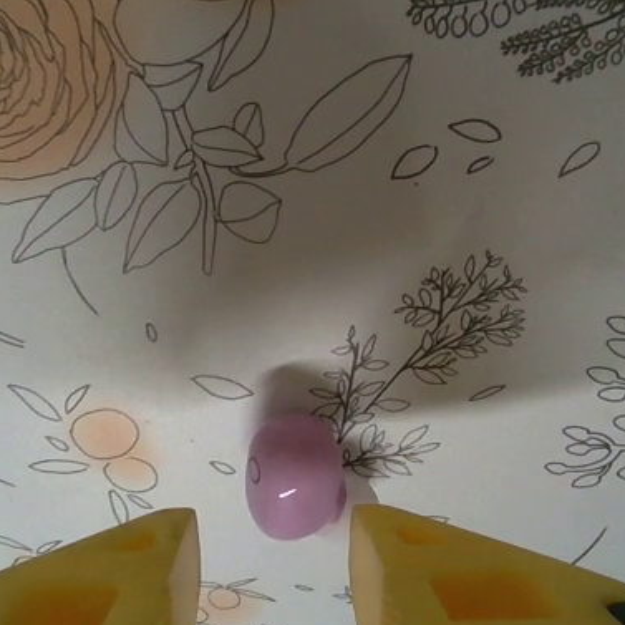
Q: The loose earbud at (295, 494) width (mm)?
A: 15
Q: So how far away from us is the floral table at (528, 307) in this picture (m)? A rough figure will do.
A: 0.10
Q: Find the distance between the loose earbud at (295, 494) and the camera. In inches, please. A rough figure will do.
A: 4
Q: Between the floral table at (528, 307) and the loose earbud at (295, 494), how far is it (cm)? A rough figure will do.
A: 4
